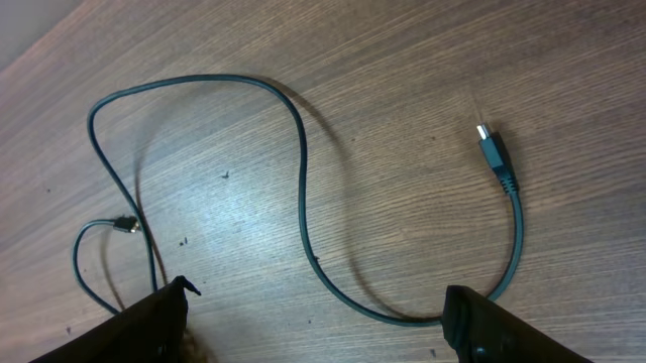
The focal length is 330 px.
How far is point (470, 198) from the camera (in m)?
0.24
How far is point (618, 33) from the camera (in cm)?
20.5
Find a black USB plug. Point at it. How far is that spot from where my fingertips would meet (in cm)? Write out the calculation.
Where the fingertips would meet: at (319, 300), depth ≈ 9.5 cm
Black USB plug: at (492, 145), depth ≈ 21.6 cm
Forward = object depth - fingertip depth = 21.6 - 9.5 = 12.1 cm
Right of the fingertips ≈ 11.5 cm
Down from the fingertips ≈ -5.8 cm
Straight-line distance = √(forward² + right² + down²) = √(12.1² + 11.5² + (-5.8)²) = 17.7 cm
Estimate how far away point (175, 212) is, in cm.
34.3
